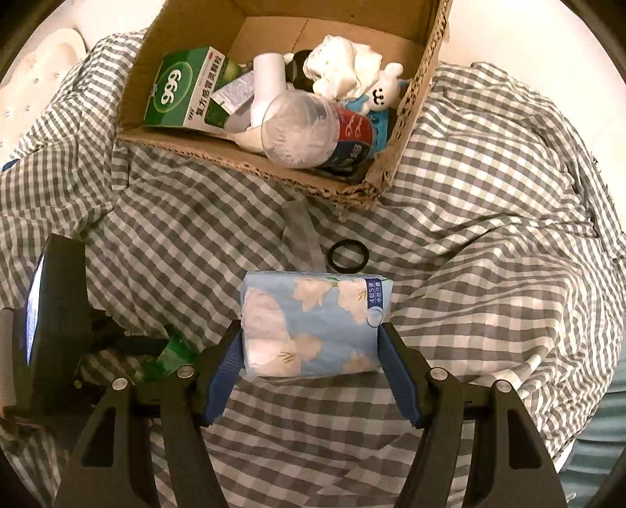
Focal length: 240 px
Estimate depth: the white plush toy.
=> 15.9 cm.
How distant is the white plush toy at (381, 95) from the tissue pack at (313, 324)?
=> 18.3 cm.
open gripper how much for the tissue pack?
=> 6.5 cm.
Guess how far the tissue pack is from the lens.
=> 10.8 cm.
